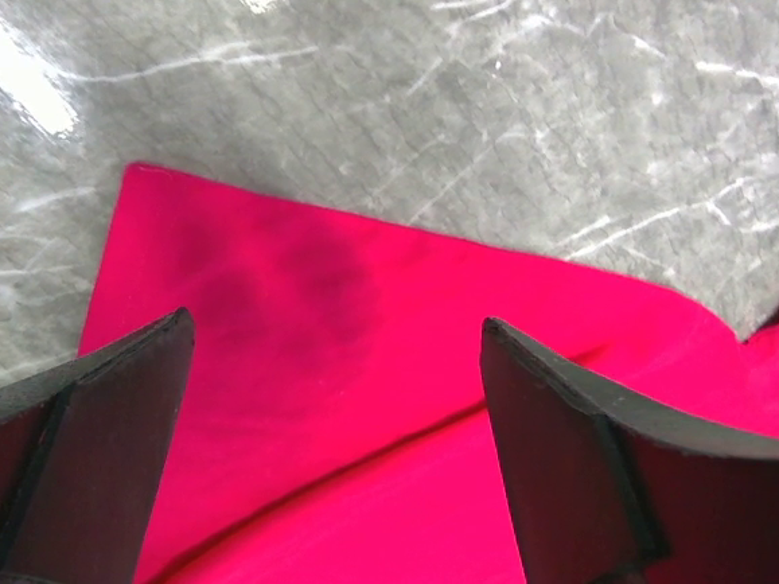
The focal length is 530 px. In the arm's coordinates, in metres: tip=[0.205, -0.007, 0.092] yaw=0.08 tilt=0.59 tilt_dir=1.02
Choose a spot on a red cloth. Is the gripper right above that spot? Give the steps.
Red cloth: pixel (332, 455)
Going straight down, the gripper lands at: (270, 229)
Offset right in the image ≈ 0.026 m
Offset up in the image ≈ -0.133 m
Image right, in the arm's axes = (cos(yaw), sin(yaw)) = (cos(0.08), sin(0.08)) = (0.997, 0.080)
Image up, in the arm's axes = (-sin(yaw), cos(yaw)) = (-0.080, 0.997)
Move = offset right × image right + offset up × image up = 0.026 × (0.997, 0.080) + (-0.133) × (-0.080, 0.997) = (0.037, -0.131) m
Target = tip + move = (0.205, -0.007) + (0.037, -0.131) = (0.242, -0.138) m
Length of the move = √(0.037² + (-0.131)²) = 0.136 m
Lined up (within 0.02 m)? 0.136 ≥ 0.02, so no
